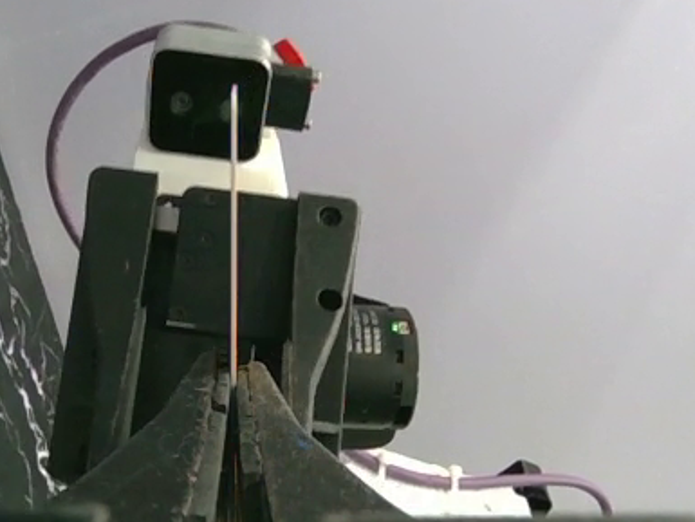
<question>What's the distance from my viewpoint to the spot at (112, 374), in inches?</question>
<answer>7.9</answer>
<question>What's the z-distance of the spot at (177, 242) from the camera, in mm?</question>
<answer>242</answer>
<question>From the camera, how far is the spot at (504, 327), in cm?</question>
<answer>84.3</answer>
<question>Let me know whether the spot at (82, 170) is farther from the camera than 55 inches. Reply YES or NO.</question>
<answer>NO</answer>
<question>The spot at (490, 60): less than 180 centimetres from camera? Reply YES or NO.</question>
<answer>YES</answer>
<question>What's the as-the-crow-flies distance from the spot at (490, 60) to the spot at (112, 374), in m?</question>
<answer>0.646</answer>
